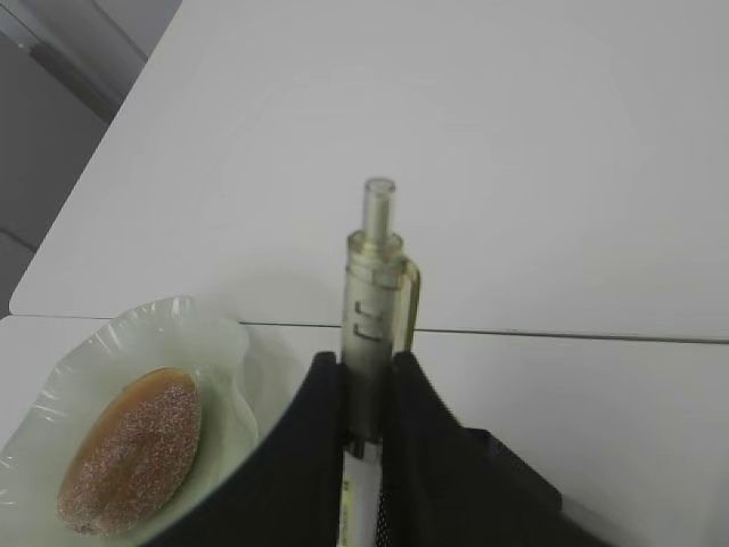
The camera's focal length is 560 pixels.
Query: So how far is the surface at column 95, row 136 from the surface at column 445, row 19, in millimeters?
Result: 997 mm
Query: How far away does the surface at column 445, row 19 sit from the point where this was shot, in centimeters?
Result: 52.4 cm
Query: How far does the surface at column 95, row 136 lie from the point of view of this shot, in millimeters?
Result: 1254 mm
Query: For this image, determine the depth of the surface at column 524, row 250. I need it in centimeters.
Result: 35.0 cm
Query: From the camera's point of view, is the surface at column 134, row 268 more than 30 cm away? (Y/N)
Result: Y
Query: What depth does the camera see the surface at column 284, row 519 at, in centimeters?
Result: 6.4 cm
